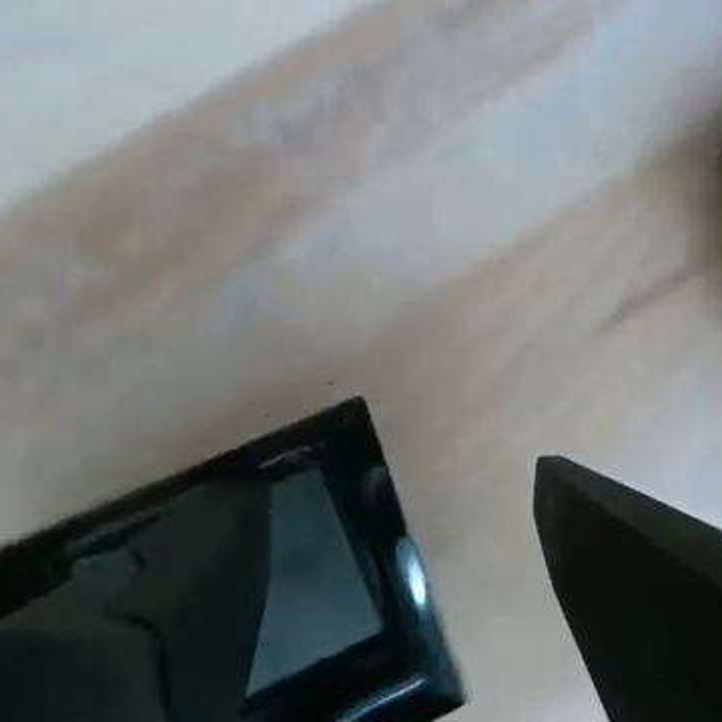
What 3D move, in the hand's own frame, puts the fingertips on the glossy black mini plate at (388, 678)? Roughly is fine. 0.00 m to the left, 0.04 m down and 0.01 m back
